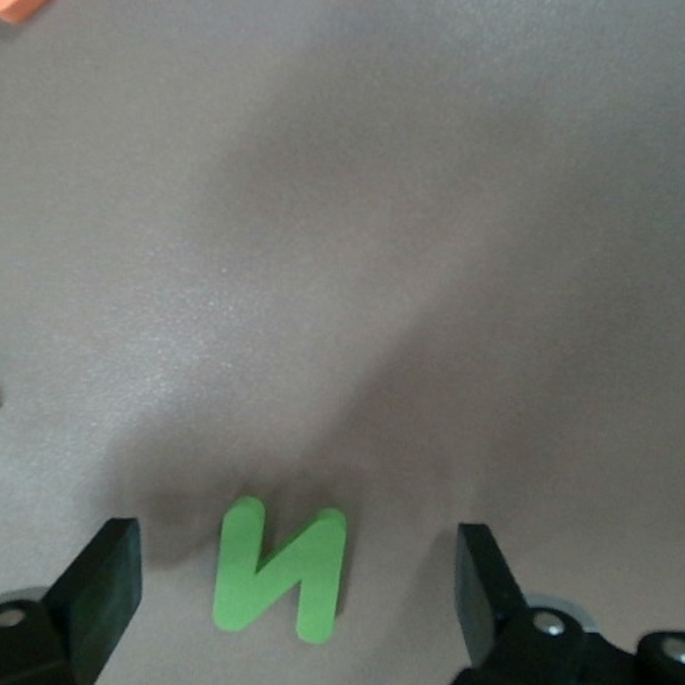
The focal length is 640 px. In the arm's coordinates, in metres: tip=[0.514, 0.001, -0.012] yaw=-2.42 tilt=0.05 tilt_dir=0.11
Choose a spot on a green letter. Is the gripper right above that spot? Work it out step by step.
Green letter: at (308, 559)
Where the gripper would land: (297, 561)
Gap right in the picture: about 0.004 m
Gap up in the picture: about 0.006 m
Picture right, in the arm's axes = (cos(yaw), sin(yaw)) = (cos(-2.42), sin(-2.42)) = (-0.751, -0.661)
Picture up, in the arm's axes = (-sin(yaw), cos(yaw)) = (0.661, -0.751)
Move = gap right * picture right + gap up * picture up = 0.004 * (-0.751, -0.661) + 0.006 * (0.661, -0.751) = (0.001, -0.007) m
New position = tip + move = (0.514, 0.001) + (0.001, -0.007) = (0.515, -0.006) m
Length of the move = sqrt(0.001^2 + (-0.007)^2) = 0.007 m
Lined up (within 0.02 m)? 0.007 < 0.02, so yes
